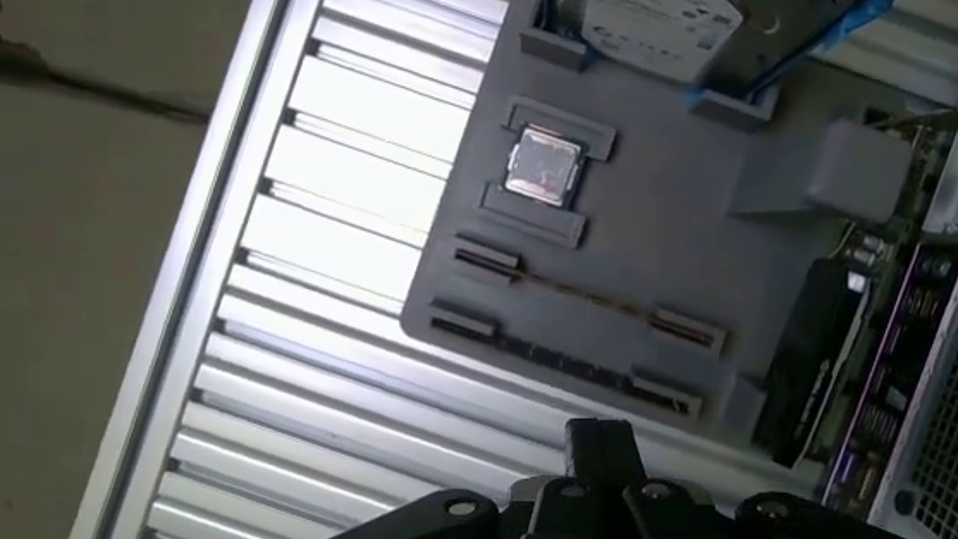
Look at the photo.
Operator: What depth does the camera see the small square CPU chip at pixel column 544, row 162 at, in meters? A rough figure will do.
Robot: About 0.34 m.
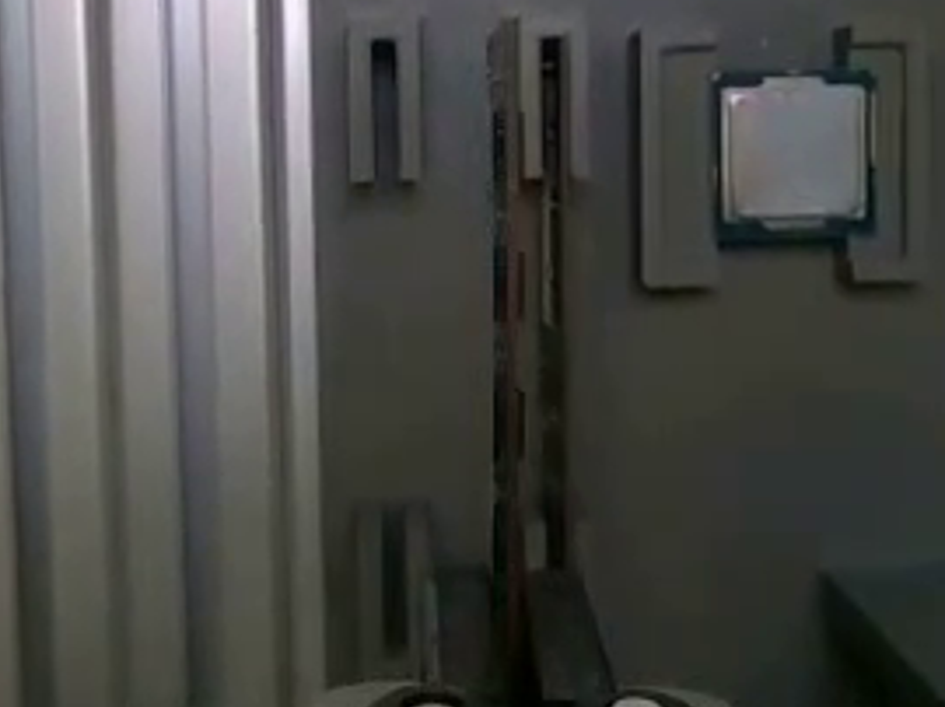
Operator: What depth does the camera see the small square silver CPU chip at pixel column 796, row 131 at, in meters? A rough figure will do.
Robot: About 0.30 m.
